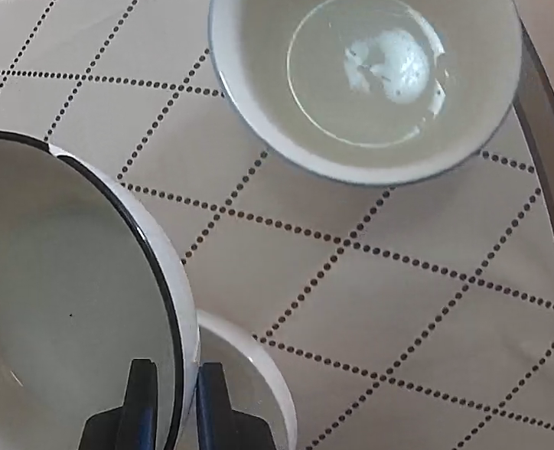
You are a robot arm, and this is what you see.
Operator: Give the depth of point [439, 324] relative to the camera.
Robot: approximately 21.2 centimetres
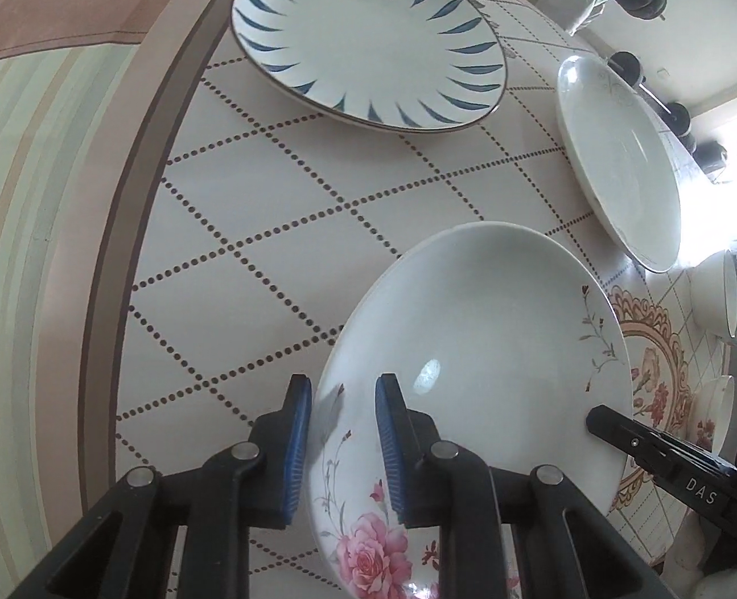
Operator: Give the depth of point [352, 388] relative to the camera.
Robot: approximately 13.0 centimetres
